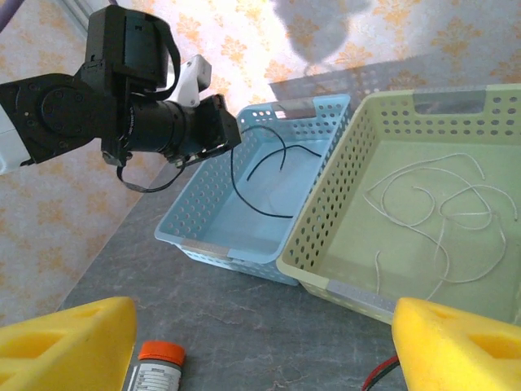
Q1. Sorting detections by x ascending, would the green basket at pixel column 399, row 129 come after or before an object sitting exactly at the image centre?
A1. after

Q2. Judging by the camera image, is 'the gripper is not to the right of the small orange-capped bottle at pixel column 158, row 371' true or false?
A2. false

Q3. Scanning this image right to left, as in Arabic, would you reach the small orange-capped bottle at pixel column 158, row 371 before or after the centre?
A3. after

